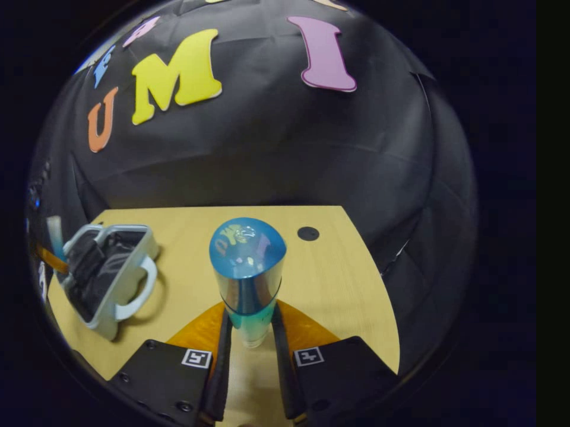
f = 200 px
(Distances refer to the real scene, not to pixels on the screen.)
How far do you reckon the point at (x=378, y=153) is from the point at (x=269, y=105)? -> about 39.8 cm
depth of the point at (x=123, y=112) -> about 42.0 cm
Give the depth of the point at (x=269, y=105) relative to the camera. -> about 49.7 cm
